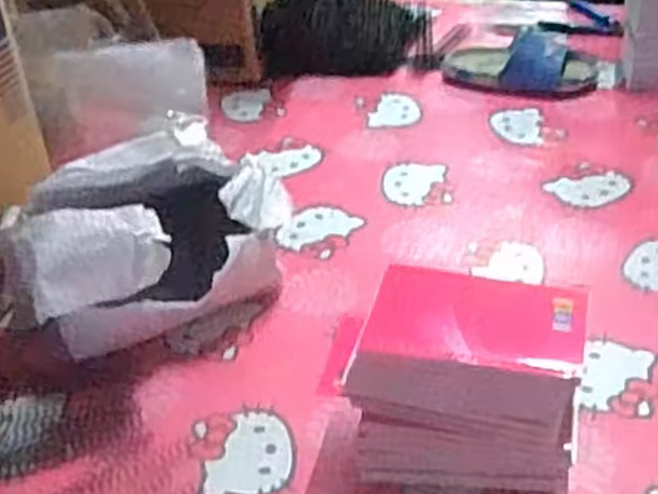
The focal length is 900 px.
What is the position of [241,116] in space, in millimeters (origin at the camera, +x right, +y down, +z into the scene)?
(-103, -155, 1069)

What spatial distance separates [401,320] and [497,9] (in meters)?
0.86

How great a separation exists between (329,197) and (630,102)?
38.7 cm

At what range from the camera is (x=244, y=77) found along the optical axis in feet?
3.66

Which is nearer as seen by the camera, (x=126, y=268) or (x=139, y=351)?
(x=126, y=268)

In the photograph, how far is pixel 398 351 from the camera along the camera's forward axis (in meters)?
0.54

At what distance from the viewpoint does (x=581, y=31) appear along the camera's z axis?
1.25m

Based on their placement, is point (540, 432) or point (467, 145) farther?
point (467, 145)

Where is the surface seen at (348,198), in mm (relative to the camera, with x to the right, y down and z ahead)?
(19, -48, 906)

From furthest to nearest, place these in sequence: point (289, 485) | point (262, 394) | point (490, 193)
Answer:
1. point (490, 193)
2. point (262, 394)
3. point (289, 485)

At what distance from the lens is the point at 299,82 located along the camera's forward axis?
1.12m

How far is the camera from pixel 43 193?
0.73 meters

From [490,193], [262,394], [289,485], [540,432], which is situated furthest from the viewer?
[490,193]

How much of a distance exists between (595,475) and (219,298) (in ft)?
1.01

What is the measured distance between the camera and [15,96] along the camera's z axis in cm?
74.5

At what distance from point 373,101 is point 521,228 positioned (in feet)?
0.99

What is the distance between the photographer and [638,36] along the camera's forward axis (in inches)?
40.86

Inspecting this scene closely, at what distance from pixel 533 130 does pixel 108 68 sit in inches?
17.98

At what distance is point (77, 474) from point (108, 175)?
0.24m

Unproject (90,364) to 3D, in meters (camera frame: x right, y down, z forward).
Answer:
(-0.191, 0.094, 0.728)

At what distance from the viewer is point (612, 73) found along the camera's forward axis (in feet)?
3.53

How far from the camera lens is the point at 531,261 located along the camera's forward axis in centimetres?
80.4
